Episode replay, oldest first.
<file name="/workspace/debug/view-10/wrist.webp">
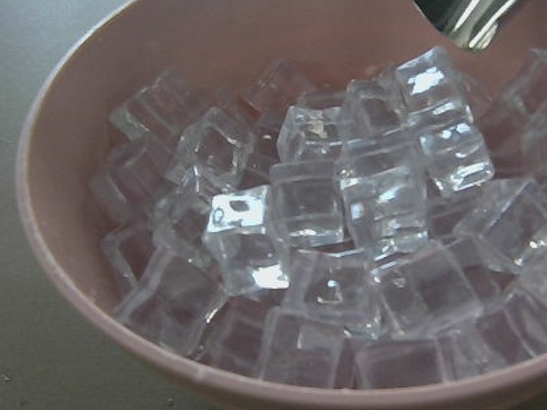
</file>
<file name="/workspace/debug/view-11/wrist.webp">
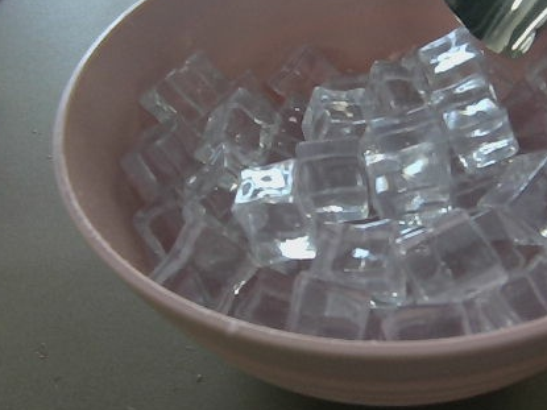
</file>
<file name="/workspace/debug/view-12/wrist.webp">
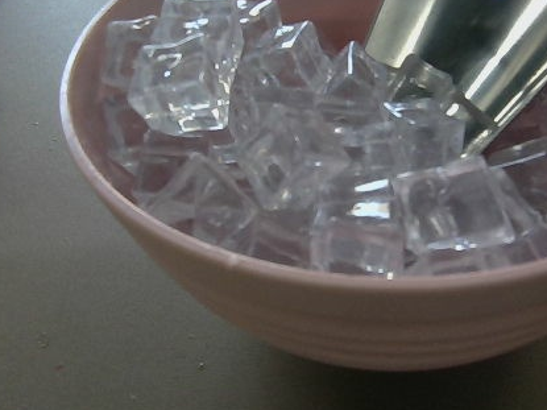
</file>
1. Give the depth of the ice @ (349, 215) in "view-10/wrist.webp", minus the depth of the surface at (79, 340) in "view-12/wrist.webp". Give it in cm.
-5.0 cm
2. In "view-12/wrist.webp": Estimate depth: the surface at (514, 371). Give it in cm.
21.0 cm
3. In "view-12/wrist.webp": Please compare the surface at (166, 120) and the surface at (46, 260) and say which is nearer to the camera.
The surface at (166, 120)
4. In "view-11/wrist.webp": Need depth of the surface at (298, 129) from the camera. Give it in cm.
23.6 cm
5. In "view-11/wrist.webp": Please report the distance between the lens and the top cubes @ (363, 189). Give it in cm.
20.0 cm
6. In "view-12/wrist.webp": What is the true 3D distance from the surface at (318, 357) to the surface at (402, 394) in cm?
6.3 cm
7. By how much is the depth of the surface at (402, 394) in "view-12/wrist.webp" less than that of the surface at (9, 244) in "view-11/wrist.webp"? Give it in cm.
8.3 cm
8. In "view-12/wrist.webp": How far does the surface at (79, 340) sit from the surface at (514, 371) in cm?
16.4 cm
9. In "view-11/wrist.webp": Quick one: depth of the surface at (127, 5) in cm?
43.2 cm
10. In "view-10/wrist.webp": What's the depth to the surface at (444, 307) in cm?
16.5 cm
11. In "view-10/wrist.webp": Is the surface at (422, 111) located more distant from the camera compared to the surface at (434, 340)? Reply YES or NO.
YES
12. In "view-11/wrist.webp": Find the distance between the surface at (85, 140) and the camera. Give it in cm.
20.0 cm
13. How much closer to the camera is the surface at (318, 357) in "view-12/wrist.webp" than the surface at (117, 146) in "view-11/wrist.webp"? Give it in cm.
5.3 cm
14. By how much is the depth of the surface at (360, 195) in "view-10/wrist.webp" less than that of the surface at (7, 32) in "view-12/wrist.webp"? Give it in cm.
22.4 cm
